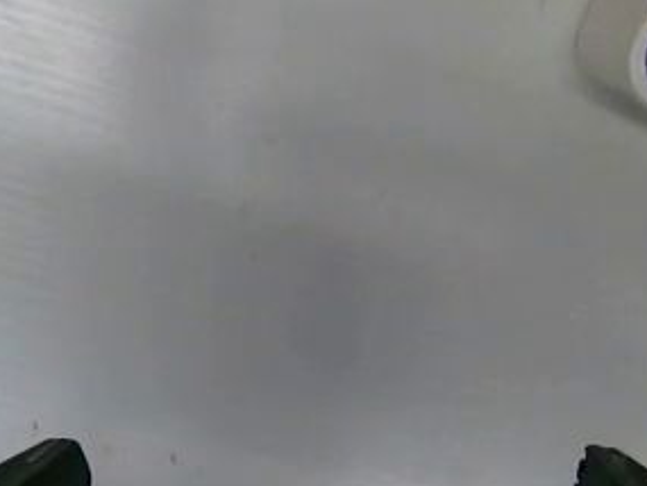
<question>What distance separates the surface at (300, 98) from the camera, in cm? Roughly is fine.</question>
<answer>Its depth is about 32 cm.</answer>
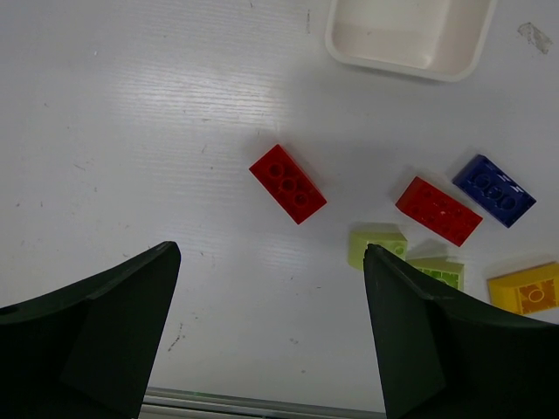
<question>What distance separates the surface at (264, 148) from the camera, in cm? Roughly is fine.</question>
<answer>Its depth is about 30 cm.</answer>
